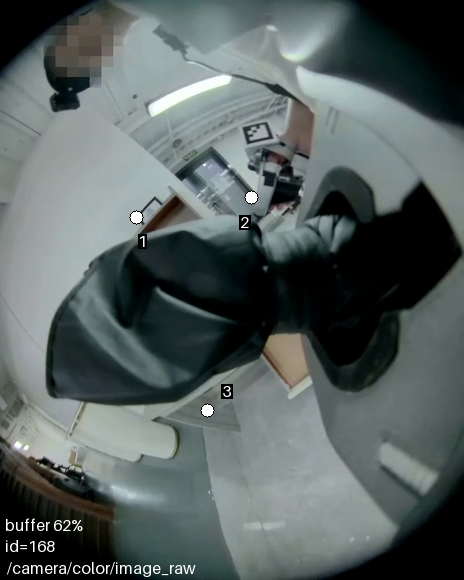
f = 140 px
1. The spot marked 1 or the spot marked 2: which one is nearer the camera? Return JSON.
{"answer": "spot marked 1"}
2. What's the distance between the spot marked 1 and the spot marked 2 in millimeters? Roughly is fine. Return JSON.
{"answer_mm": 3538}
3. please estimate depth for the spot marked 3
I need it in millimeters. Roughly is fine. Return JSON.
{"answer_mm": 719}
